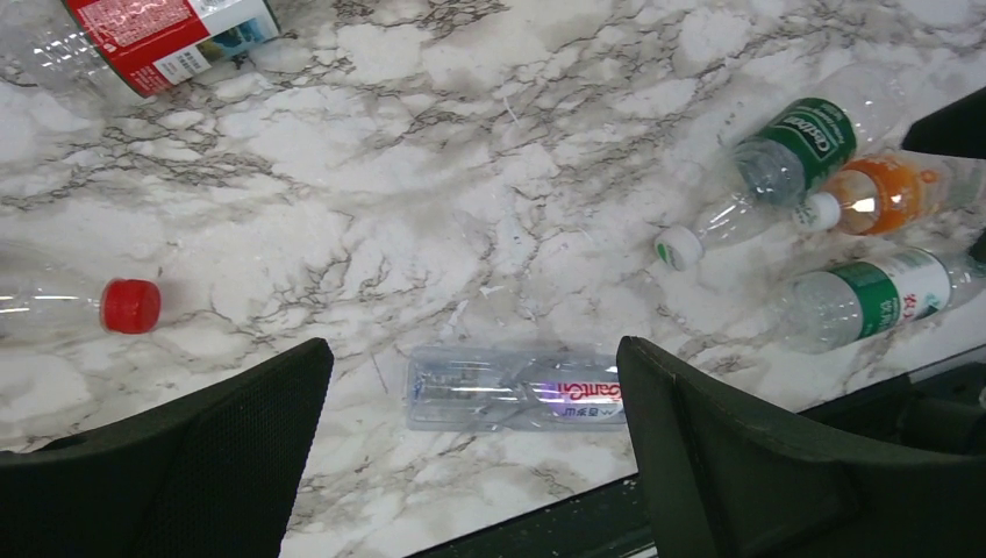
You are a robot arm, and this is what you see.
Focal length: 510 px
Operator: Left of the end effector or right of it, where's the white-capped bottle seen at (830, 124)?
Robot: Right
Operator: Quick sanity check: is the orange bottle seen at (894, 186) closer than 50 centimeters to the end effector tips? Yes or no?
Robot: Yes
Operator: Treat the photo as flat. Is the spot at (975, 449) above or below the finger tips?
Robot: Below
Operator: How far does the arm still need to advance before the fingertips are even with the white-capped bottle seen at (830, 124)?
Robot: About 0.242 meters
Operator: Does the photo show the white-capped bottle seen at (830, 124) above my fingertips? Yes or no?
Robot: Yes
